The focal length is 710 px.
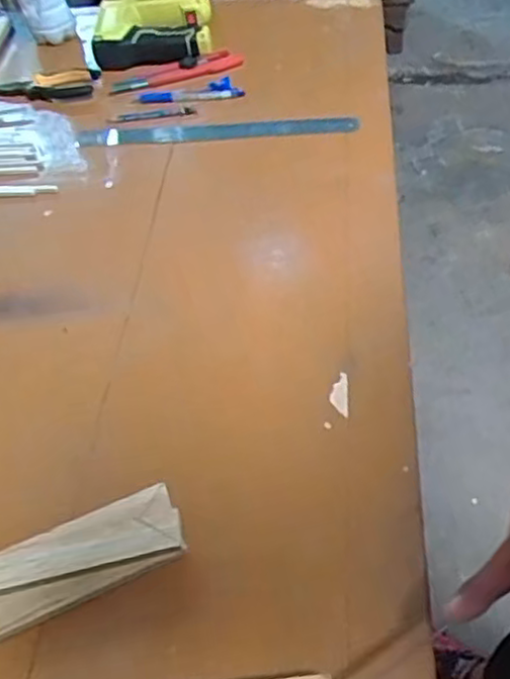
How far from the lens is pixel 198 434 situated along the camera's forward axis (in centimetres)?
55.8

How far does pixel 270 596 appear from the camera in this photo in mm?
482

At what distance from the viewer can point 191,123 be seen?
809mm

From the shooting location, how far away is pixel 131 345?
1.972 ft

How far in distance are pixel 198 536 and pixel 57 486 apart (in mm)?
123

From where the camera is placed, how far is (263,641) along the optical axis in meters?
0.46

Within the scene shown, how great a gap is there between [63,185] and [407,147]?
1415 mm

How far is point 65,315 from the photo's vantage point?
0.66 m

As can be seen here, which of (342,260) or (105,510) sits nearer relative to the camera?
(105,510)

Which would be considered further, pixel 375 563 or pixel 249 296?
pixel 249 296

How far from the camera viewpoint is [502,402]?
1441 mm

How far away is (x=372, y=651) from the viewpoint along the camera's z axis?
1.488ft

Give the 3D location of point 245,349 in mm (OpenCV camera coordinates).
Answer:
(-8, 8, 593)

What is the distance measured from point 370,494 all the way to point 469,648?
719 mm

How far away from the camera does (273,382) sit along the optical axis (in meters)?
0.58

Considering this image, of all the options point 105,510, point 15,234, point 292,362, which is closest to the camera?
point 105,510

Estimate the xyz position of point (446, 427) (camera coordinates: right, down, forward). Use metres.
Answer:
(0.379, 0.174, 1.399)

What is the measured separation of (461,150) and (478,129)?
12.3 cm

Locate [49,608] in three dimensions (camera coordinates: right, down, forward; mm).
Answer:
(-132, 173, 478)

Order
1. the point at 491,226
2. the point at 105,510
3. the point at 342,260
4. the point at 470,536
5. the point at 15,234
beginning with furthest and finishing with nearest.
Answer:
the point at 491,226 > the point at 470,536 > the point at 15,234 > the point at 342,260 > the point at 105,510

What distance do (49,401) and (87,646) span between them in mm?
200

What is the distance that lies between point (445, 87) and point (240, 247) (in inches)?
69.48

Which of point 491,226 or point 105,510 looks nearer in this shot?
point 105,510
